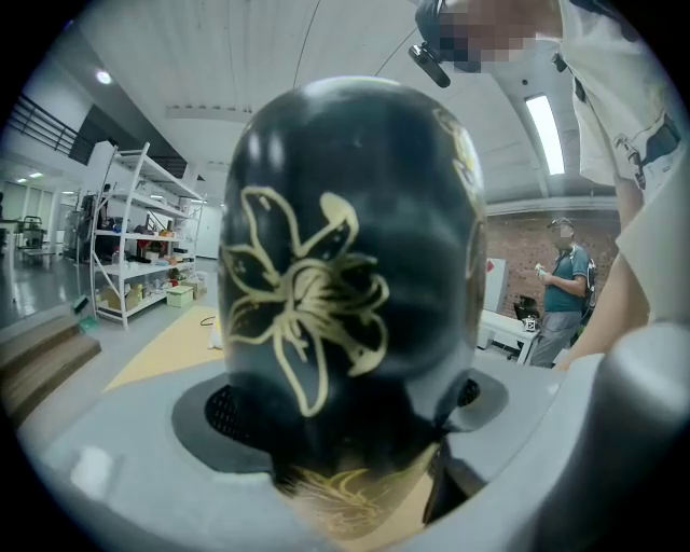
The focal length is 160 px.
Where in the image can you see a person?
(561, 286)

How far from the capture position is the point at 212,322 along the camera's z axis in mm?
503

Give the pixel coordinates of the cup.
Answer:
[345, 271]
